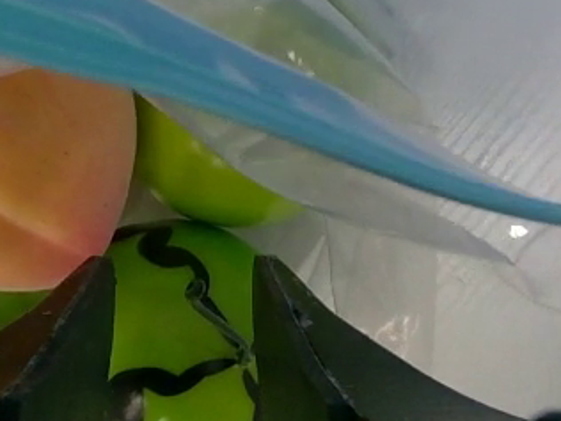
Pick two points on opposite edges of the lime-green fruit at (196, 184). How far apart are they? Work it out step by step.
Real size: about 2.0 cm
Edge pixels: (178, 212), (216, 156)
Apparent size = sqrt((216 - 178)^2 + (212 - 156)^2) = 68 px
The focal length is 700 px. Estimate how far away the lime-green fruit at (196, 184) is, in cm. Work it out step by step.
Distance = focal length * real size / apparent size = 700 * 2.0 / 68 = 20.6 cm
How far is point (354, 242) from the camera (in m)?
0.252
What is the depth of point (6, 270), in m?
0.150
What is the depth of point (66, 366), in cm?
9.3
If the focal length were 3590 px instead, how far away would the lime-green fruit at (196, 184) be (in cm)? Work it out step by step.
Distance = focal length * real size / apparent size = 3590 * 2.0 / 68 = 105.6 cm
